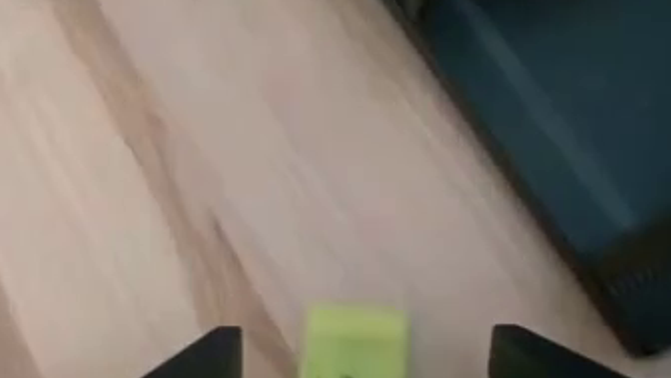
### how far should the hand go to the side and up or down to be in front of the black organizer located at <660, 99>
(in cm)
right by 6.2 cm, up by 3.7 cm

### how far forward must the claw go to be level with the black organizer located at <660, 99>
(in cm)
3.7 cm

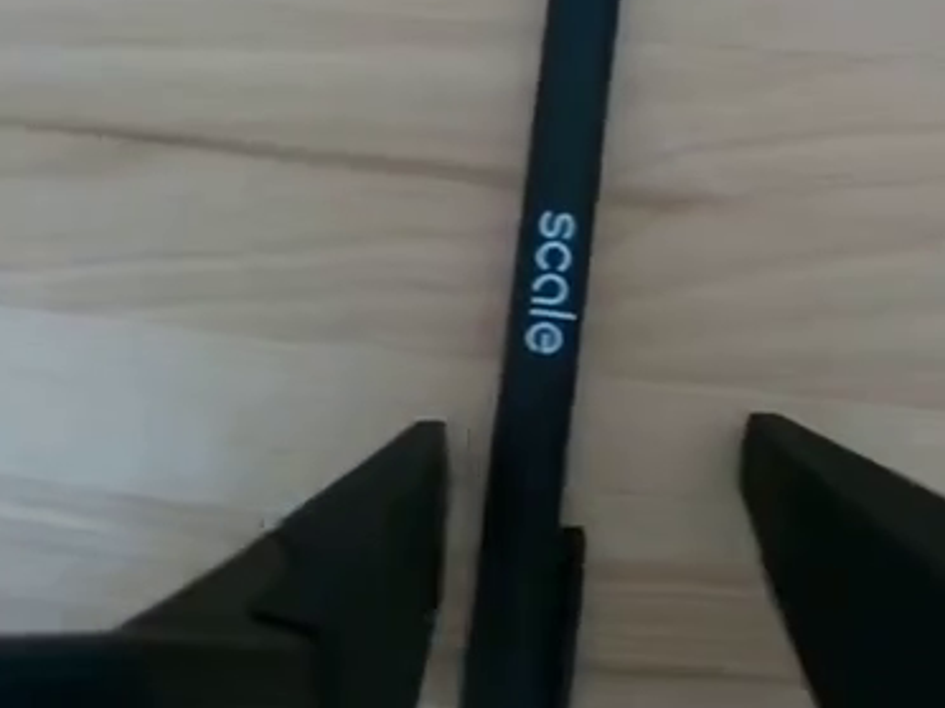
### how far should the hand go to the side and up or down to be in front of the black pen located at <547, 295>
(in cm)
left by 0.6 cm, up by 2.4 cm

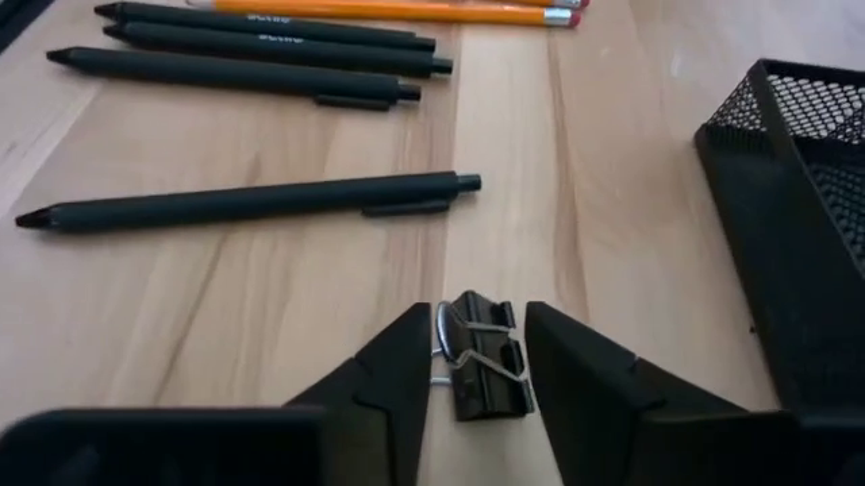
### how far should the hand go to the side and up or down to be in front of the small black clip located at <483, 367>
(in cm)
right by 0.3 cm, down by 1.8 cm

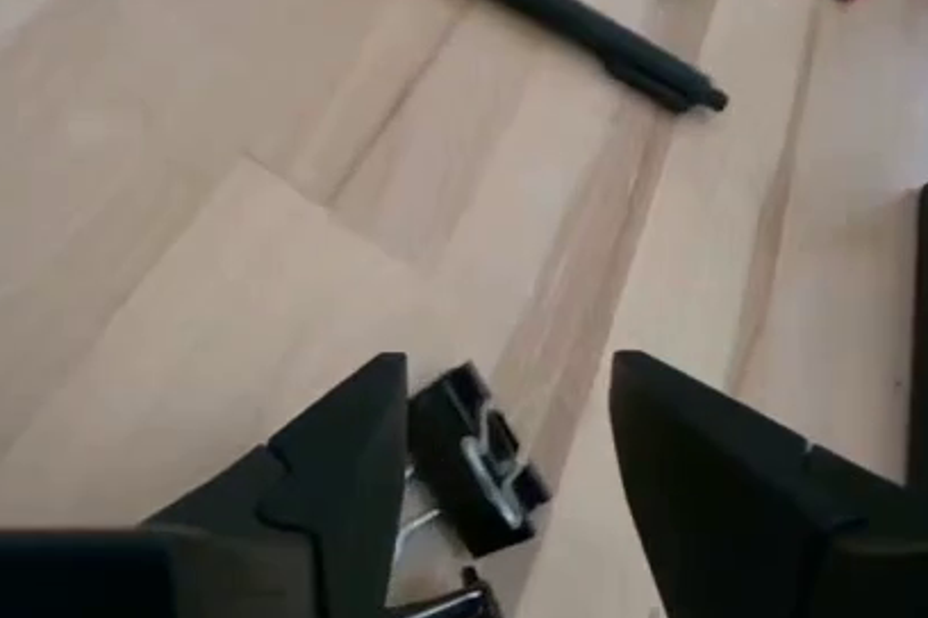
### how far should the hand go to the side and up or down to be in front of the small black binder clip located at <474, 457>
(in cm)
left by 0.3 cm, down by 2.9 cm

